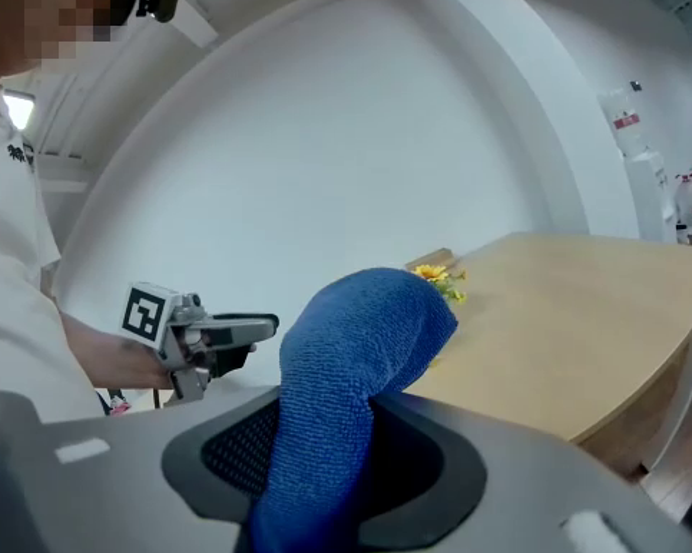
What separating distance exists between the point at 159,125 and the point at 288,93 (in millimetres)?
1079

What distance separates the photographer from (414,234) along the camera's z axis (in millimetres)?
1083

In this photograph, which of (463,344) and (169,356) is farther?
(463,344)

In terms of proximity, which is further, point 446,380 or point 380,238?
point 380,238

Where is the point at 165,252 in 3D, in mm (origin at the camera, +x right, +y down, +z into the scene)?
(-1317, -184, 1277)

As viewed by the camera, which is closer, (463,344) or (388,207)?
(463,344)

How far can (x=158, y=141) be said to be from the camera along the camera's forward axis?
1122 millimetres

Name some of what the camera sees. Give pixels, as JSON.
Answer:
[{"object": "blue cloth", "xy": [360, 334]}]

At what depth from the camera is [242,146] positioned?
3.562ft

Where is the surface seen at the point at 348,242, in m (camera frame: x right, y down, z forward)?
(0.016, -0.177, 1.127)

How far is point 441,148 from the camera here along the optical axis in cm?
98.7

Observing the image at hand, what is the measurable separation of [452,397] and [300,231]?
3.383 ft

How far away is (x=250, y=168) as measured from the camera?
1.107 metres

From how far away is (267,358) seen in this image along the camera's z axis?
4.425 ft

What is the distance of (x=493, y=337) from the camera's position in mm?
404

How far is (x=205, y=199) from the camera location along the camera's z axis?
1.170 metres

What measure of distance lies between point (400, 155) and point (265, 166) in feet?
2.397

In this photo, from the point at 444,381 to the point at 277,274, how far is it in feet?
3.427
